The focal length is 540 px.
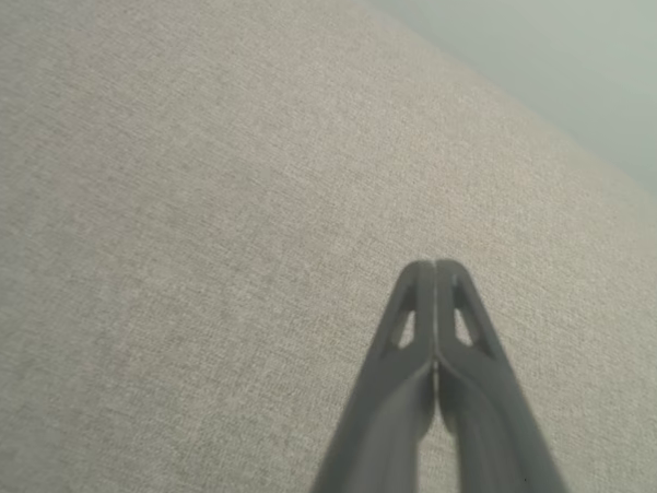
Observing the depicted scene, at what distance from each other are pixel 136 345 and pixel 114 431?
2.8 cm

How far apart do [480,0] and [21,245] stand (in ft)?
2.306

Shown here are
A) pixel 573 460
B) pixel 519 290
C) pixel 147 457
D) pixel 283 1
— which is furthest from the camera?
pixel 283 1

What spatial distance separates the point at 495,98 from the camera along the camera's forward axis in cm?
45.6

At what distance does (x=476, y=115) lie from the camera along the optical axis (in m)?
0.405

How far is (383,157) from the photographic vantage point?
0.306m

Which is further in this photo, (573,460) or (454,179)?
(454,179)

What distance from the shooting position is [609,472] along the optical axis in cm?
24.0

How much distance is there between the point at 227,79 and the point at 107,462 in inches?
7.50

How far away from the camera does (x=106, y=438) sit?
7.06 inches

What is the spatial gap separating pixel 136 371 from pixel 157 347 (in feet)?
0.034

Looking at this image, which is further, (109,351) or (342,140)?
(342,140)

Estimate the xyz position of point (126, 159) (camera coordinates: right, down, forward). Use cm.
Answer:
(-7.9, -3.5, 23.5)

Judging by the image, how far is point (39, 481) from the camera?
168 millimetres

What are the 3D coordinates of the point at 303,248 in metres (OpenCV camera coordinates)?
(-0.010, 0.001, 0.243)

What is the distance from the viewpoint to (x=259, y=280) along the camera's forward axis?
0.743 ft

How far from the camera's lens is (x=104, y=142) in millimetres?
236

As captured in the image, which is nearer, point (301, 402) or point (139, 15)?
point (301, 402)

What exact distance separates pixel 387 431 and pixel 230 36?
0.293m

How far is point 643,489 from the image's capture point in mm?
241

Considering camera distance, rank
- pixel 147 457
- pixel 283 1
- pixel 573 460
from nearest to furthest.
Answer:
pixel 147 457, pixel 573 460, pixel 283 1

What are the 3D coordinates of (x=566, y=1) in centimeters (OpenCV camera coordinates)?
(32.7, -34.3, 69.2)

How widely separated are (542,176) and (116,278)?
0.302 meters
